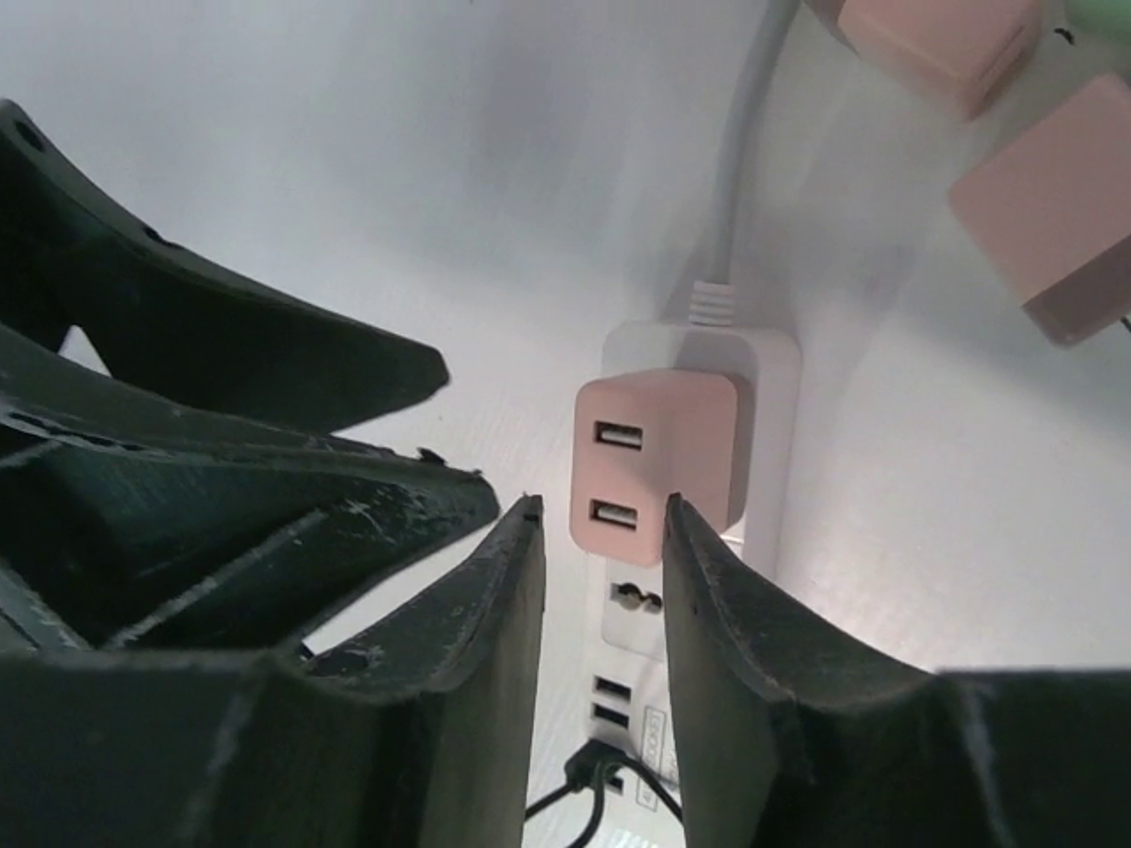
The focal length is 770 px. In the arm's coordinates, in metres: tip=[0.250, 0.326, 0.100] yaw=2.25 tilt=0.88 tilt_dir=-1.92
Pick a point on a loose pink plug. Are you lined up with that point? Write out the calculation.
Loose pink plug: at (1094, 204)
Spot straight below the gripper: (647, 490)
Gap right in the picture ~ 0.077 m
Gap up in the picture ~ 0.061 m
Picture right, in the arm's axes = (cos(yaw), sin(yaw)) = (cos(2.25), sin(2.25)) = (-0.628, 0.778)
Picture up, in the arm's axes = (-sin(yaw), cos(yaw)) = (-0.778, -0.628)
Move = gap right * picture right + gap up * picture up = 0.077 * (-0.628, 0.778) + 0.061 * (-0.778, -0.628) = (-0.096, 0.022) m
Target = tip + move = (0.250, 0.326) + (-0.096, 0.022) = (0.154, 0.348) m
Distance to move = sqrt((-0.096)**2 + 0.022**2) = 0.098 m
Lined up (within 0.02 m)? 0.098 >= 0.02, so no
